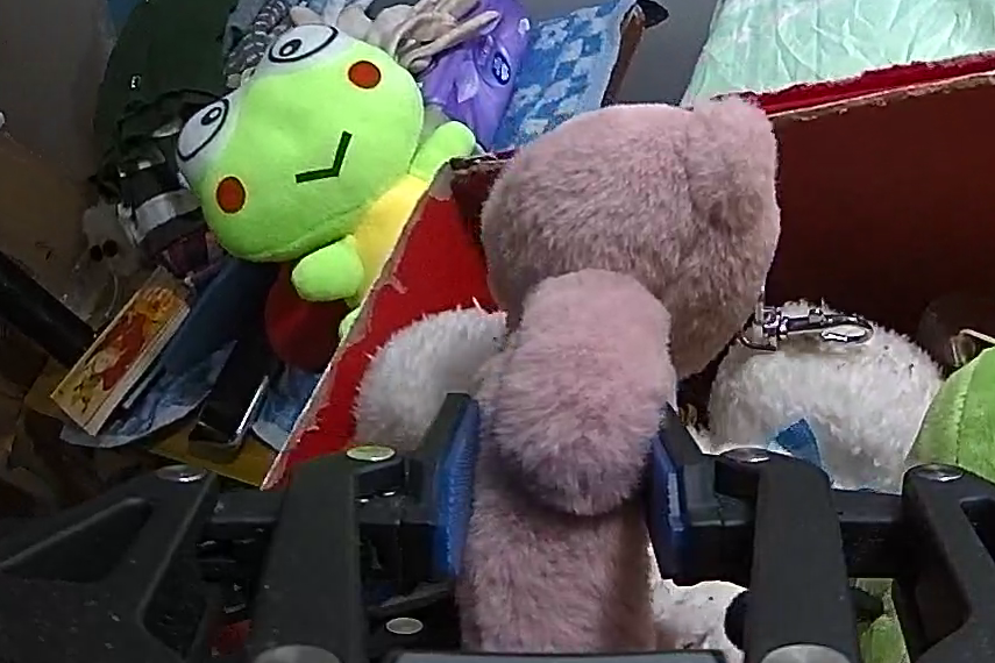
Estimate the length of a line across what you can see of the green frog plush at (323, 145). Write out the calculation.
True span ≈ 13.7 cm
Endpoints: (241, 256), (390, 56)
Apparent span = √((390 - 241)² + (256 - 56)²) = 249 px
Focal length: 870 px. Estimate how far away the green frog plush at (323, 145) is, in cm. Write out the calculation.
Distance from the camera = focal length × true span / apparent span = 870 × 13.7 / 249 = 47.9 cm
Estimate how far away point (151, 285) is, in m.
0.77
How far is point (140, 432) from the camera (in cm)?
62.7
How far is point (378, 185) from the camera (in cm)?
46.4
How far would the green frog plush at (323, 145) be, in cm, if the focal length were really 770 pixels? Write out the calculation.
Distance from the camera = focal length × true span / apparent span = 770 × 13.7 / 249 = 42.4 cm
